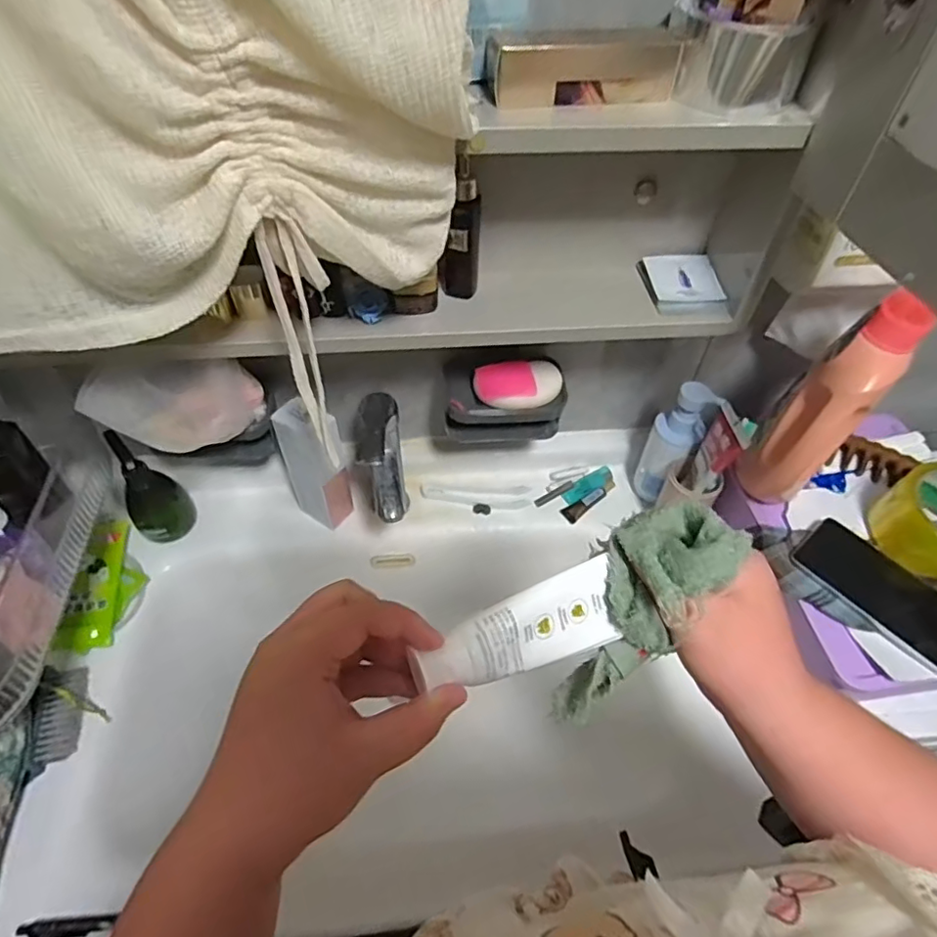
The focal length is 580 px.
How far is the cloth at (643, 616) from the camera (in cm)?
29.8
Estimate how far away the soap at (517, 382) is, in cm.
62.8
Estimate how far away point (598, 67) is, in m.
0.389
